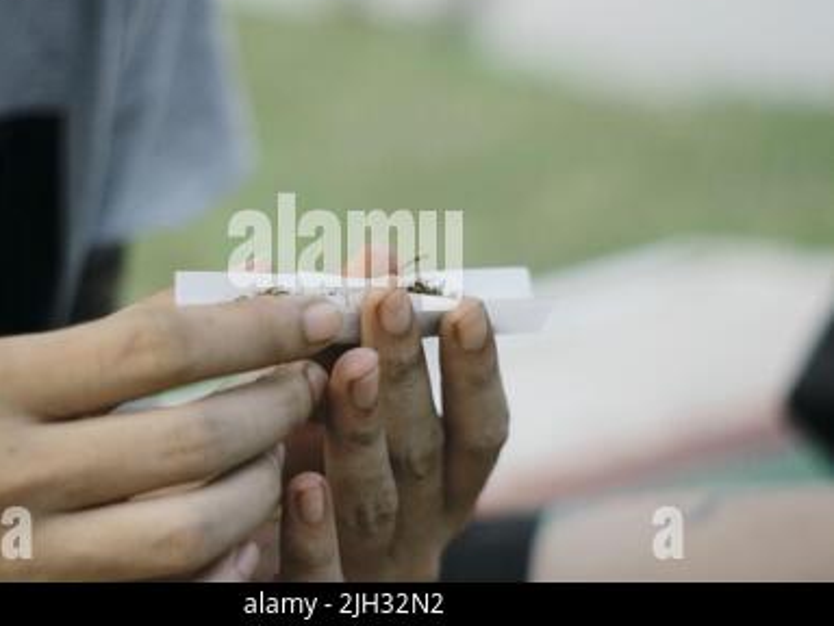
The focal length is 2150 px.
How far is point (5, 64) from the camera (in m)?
0.682
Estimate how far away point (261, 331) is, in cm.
55.0
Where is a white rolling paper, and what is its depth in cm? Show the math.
Pixel: (350, 294)
Edge pixels: (177, 285), (546, 303)
Size in the image = √((546 - 177)² + (303 - 285)²) = 369 px
Physical size ≈ 10.2 cm
Distance = focal length · physical size / size in the image = 2150 · 10.2 / 369 = 59.4 cm
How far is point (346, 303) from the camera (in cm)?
58.1
